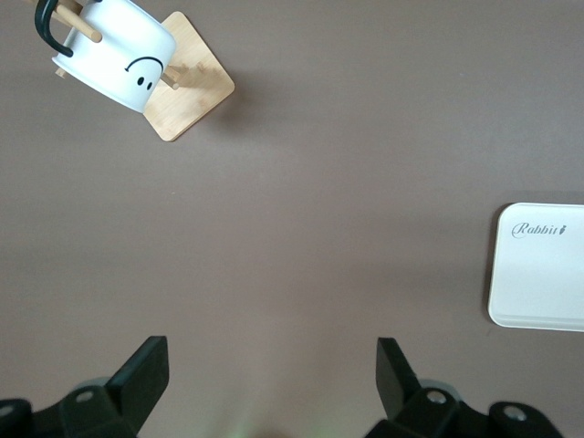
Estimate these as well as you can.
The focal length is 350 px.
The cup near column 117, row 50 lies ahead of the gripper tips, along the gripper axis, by 0.19 meters.
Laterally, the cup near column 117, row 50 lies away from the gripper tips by 0.16 meters to the left.
